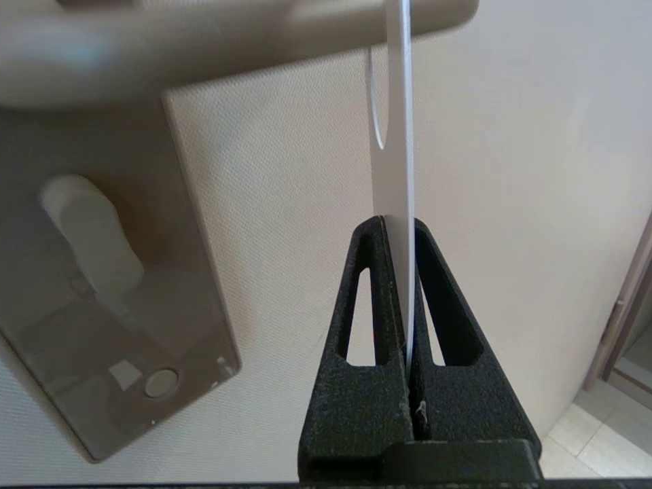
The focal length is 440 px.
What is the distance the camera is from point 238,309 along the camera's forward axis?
262mm

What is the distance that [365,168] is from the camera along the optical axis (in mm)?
278

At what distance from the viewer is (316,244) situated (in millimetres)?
279

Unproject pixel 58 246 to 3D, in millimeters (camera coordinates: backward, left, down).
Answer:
(-174, 101, 1)

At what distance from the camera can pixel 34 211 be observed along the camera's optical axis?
0.164 metres

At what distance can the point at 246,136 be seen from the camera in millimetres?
220

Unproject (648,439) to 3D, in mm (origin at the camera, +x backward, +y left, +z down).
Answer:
(-979, -743, 449)

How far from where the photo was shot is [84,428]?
213 mm

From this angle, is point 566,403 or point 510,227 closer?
point 510,227

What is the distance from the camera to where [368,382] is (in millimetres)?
81

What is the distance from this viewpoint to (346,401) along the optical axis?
78 millimetres

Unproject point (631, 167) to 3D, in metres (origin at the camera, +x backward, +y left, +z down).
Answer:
(-0.614, -0.437, -0.110)

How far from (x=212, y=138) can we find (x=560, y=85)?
33.4cm

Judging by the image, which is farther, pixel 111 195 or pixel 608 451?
pixel 608 451

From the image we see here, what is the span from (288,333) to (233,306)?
5.2 centimetres

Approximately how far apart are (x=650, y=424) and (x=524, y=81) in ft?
3.439

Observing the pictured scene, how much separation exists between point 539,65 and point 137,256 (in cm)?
33.9

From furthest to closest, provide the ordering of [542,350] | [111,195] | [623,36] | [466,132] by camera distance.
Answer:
1. [542,350]
2. [623,36]
3. [466,132]
4. [111,195]

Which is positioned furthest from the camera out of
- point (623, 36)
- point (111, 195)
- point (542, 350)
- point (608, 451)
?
point (608, 451)

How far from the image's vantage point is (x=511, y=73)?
0.336m

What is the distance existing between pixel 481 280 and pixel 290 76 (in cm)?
30.8

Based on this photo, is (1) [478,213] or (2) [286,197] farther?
(1) [478,213]

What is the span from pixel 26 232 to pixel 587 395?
1246mm
